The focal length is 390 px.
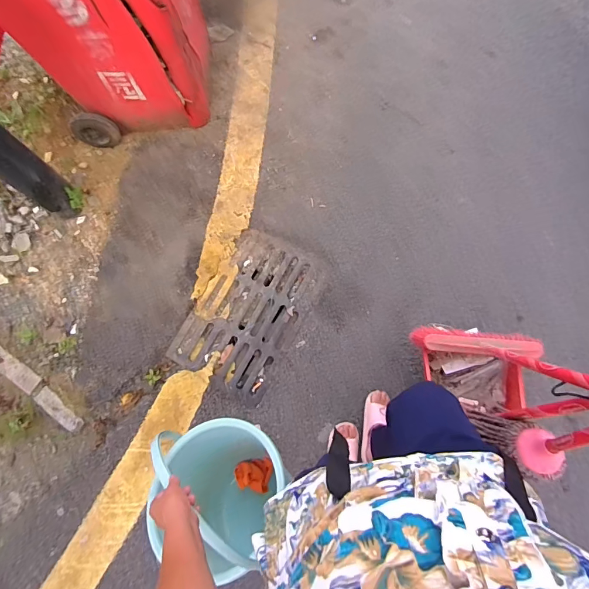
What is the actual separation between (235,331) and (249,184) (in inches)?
23.23

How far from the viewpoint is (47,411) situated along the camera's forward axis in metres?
1.361

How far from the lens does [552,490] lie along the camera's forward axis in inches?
50.12

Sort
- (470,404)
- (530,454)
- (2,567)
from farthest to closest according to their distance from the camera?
(2,567), (470,404), (530,454)

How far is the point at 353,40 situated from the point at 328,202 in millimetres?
780

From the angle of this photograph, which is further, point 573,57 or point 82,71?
point 573,57

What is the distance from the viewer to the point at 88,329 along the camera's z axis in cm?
145.6

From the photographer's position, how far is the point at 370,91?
5.419 ft

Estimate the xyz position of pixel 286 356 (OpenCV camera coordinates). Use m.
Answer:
(-0.029, 0.226, 1.429)

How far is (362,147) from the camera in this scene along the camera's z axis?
1.593 meters

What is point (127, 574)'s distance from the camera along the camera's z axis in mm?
1262

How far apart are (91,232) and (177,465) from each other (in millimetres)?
1030

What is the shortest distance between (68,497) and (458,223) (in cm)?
169.8

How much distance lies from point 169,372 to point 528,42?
6.669 ft

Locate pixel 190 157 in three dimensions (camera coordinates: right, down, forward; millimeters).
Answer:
(-425, -559, 1600)

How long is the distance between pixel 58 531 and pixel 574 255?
206.4 cm

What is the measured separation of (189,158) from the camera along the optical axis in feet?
5.241

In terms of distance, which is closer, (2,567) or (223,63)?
(2,567)

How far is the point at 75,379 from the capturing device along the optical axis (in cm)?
139.2

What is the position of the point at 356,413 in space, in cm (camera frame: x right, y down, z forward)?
(21.1, 40.1, 132.3)

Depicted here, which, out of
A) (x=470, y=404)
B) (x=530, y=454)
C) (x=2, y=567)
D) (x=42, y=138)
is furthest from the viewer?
(x=42, y=138)

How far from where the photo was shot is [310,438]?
1.325 metres

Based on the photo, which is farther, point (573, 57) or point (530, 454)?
point (573, 57)
